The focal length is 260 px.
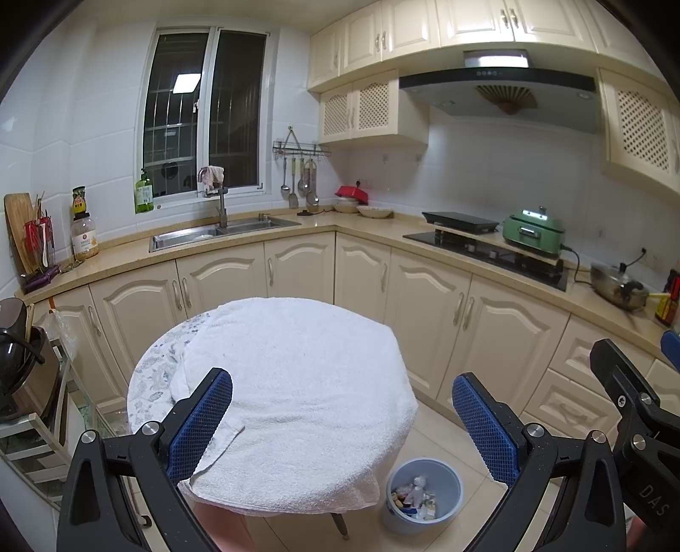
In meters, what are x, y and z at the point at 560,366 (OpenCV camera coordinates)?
(0.821, 0.256, 0.735)

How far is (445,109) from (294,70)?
117.7 cm

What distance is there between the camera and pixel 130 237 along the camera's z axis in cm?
116.4

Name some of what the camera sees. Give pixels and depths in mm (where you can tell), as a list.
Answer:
- white towel [293, 395]: 380 mm
- blue-grey bin [425, 495]: 747 mm
- sink [221, 232]

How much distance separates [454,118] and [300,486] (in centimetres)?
181.1

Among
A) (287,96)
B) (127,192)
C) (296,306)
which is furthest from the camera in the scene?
(287,96)

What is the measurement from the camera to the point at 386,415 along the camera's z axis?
0.34 meters

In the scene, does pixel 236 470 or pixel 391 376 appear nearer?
pixel 236 470

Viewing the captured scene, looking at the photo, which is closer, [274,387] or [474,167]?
[274,387]

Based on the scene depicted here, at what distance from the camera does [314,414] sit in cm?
34.3

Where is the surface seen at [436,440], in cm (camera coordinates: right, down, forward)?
(42.7, 64.3, 103.5)

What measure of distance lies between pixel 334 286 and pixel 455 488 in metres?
1.30

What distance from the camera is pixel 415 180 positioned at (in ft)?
5.32

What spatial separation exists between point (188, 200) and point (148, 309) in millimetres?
791

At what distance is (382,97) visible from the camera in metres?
1.27

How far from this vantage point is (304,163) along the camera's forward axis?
1.81 m

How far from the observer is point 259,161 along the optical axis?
165.1 centimetres

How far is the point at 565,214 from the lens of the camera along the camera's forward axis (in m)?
0.96
